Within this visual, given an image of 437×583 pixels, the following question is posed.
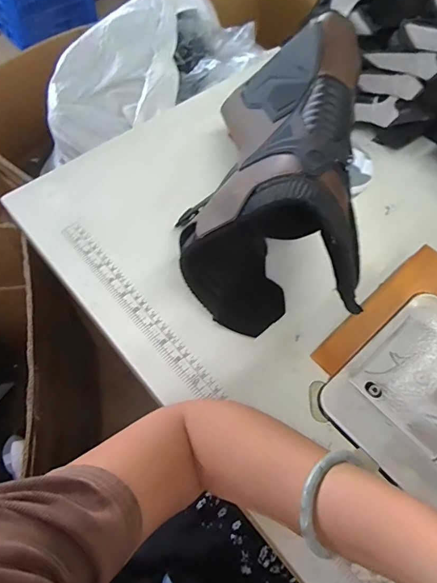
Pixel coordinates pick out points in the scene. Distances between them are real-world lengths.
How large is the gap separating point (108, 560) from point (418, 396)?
316 millimetres

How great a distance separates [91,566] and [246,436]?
0.408 feet

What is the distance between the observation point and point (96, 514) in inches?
9.25

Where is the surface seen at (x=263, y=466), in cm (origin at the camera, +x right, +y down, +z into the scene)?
(3.0, 11.8, 27.9)

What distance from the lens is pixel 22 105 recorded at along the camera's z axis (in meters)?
1.08

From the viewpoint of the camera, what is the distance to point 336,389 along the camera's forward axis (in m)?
0.43

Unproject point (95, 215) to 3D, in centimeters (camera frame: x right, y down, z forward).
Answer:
(-16.5, -10.3, 55.0)

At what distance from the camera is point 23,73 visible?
1.02 meters

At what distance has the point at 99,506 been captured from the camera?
240mm

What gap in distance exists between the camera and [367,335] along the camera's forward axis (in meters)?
0.45

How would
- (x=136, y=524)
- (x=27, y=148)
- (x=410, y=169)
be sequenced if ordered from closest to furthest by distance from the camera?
(x=136, y=524) < (x=410, y=169) < (x=27, y=148)

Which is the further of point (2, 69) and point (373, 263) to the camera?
point (2, 69)

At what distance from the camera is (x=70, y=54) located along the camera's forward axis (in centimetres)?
86.3

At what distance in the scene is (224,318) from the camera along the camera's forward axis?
456 millimetres

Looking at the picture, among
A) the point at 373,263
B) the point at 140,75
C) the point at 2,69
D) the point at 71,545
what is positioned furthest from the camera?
the point at 2,69

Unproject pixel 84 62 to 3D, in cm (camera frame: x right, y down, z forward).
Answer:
(-28.2, -48.1, 85.4)

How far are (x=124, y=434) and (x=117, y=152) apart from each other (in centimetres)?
43.3

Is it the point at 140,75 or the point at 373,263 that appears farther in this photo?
the point at 140,75

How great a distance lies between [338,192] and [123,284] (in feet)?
0.90

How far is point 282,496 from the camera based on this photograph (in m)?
0.26

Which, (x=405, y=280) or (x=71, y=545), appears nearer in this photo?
(x=71, y=545)

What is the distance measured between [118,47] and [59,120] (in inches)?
7.73

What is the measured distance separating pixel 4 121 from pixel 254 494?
1160 mm
